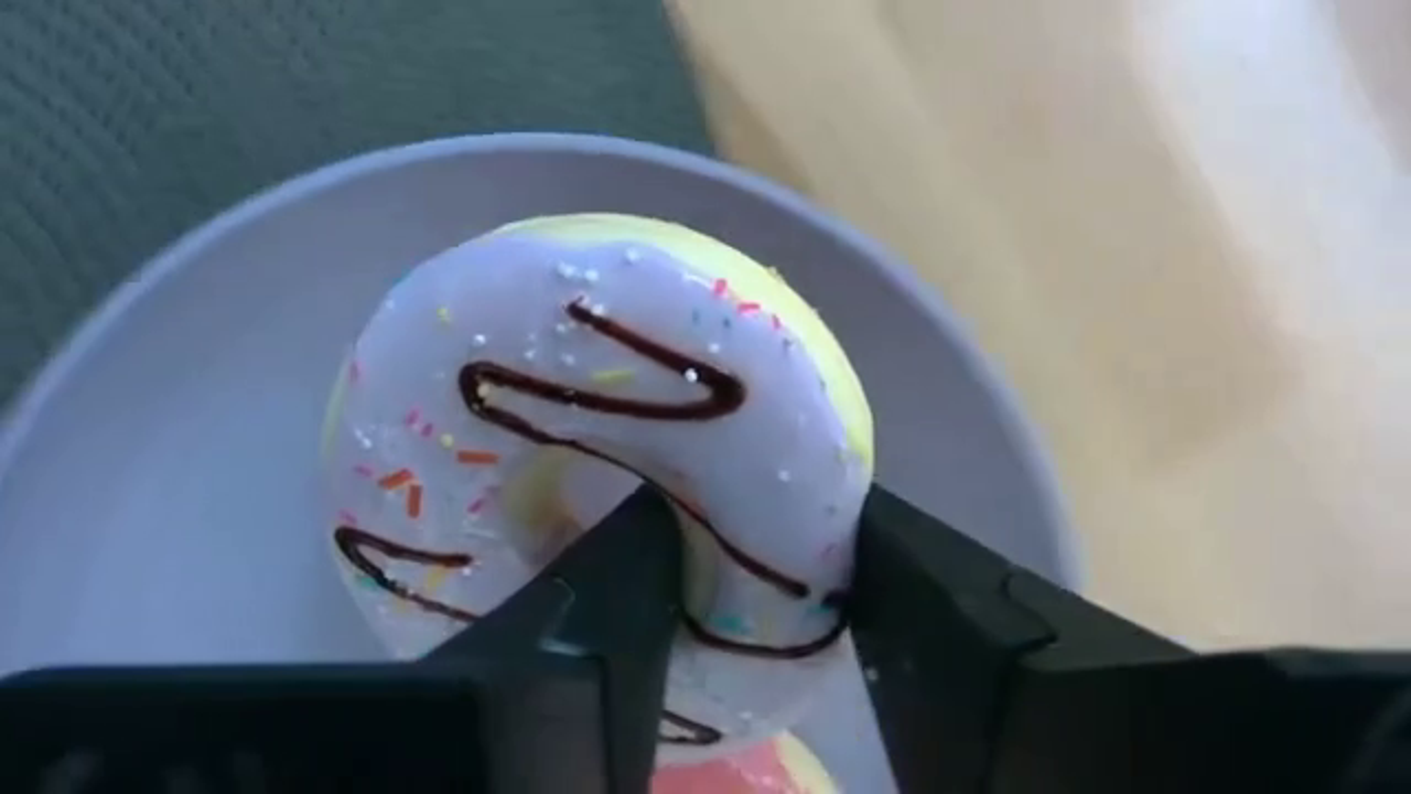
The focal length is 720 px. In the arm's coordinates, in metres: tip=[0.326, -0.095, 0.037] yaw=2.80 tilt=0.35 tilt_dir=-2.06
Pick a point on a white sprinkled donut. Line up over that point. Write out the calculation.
White sprinkled donut: at (759, 561)
Spot straight below the gripper: (769, 517)
Offset right in the image ≈ -0.005 m
Offset up in the image ≈ -0.002 m
Image right, in the arm's axes = (cos(yaw), sin(yaw)) = (cos(2.80), sin(2.80)) = (-0.942, 0.335)
Image up, in the arm's axes = (-sin(yaw), cos(yaw)) = (-0.335, -0.942)
Move = offset right × image right + offset up × image up = -0.005 × (-0.942, 0.335) + (-0.002) × (-0.335, -0.942) = (0.005, 0.000) m
Goal = tip + move = (0.326, -0.095) + (0.005, 0.000) = (0.331, -0.095) m
Length of the move = √(0.005² + 0.000²) = 0.005 m
Lined up already (within 0.02 m)? 0.005 < 0.02, so yes
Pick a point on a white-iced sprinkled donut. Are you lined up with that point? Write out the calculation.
White-iced sprinkled donut: at (596, 442)
Spot straight below the gripper: (769, 517)
Offset right in the image ≈ -0.024 m
Offset up in the image ≈ 0.013 m
Image right, in the arm's axes = (cos(yaw), sin(yaw)) = (cos(2.80), sin(2.80)) = (-0.942, 0.335)
Image up, in the arm's axes = (-sin(yaw), cos(yaw)) = (-0.335, -0.942)
Move = offset right × image right + offset up × image up = -0.024 × (-0.942, 0.335) + 0.013 × (-0.335, -0.942) = (0.018, -0.020) m
Goal = tip + move = (0.326, -0.095) + (0.018, -0.020) = (0.344, -0.115) m
Length of the move = √(0.018² + (-0.020)²) = 0.027 m
Lined up (within 0.02 m)? 0.027 ≥ 0.02, so no
